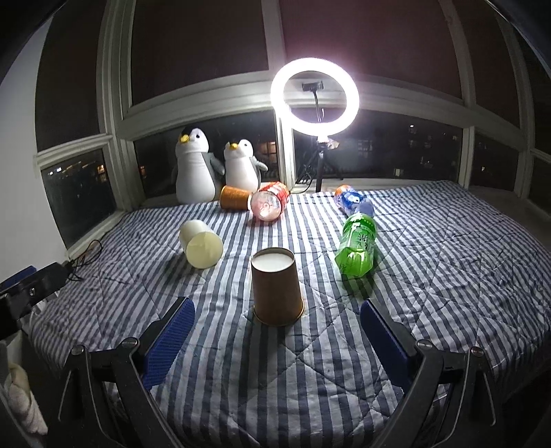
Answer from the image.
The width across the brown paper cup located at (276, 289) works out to 58 mm.
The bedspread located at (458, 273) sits 294 mm from the camera.
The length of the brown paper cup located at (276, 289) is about 105 mm.
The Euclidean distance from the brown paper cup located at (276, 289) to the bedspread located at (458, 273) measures 352 mm.
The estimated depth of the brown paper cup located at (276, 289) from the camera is 244 mm.
